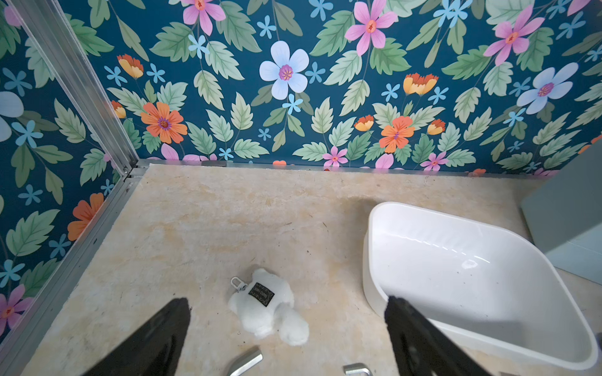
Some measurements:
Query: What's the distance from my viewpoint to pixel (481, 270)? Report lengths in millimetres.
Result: 349 millimetres
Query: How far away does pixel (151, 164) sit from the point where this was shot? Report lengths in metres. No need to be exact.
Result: 0.45 metres
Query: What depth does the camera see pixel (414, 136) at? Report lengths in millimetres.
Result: 472 millimetres
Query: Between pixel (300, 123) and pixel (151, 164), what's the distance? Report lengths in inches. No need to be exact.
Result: 13 inches
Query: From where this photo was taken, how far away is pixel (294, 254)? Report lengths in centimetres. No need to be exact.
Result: 34 centimetres
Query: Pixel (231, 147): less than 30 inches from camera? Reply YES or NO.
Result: YES
